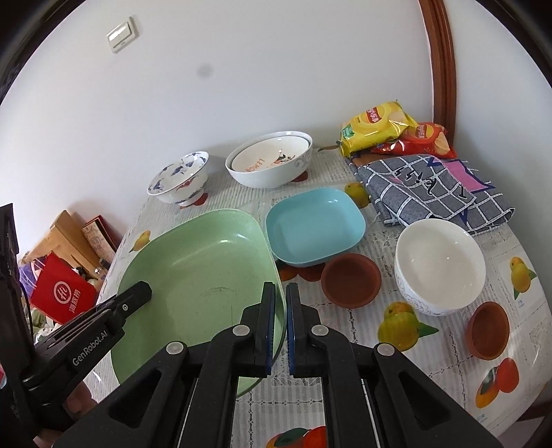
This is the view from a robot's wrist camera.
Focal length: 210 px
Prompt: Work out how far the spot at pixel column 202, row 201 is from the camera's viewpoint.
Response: Its depth is about 19.1 inches.

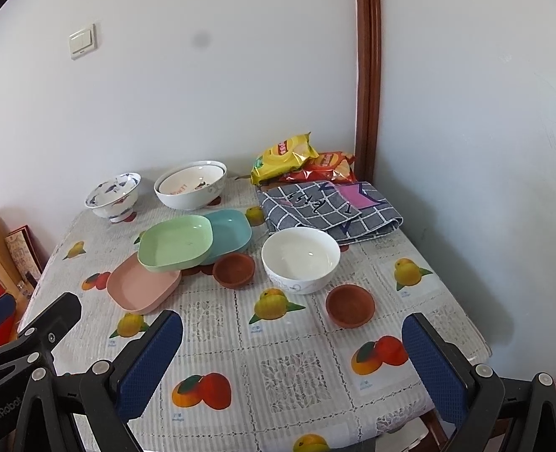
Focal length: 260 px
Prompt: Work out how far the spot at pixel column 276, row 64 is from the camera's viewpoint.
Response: Its depth is about 24.5 inches.

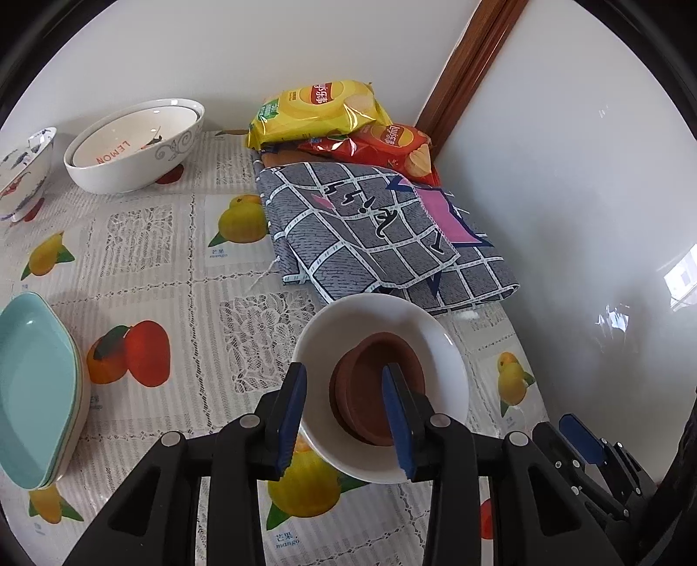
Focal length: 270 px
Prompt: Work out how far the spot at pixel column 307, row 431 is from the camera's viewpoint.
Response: Its depth is about 4.9 inches.

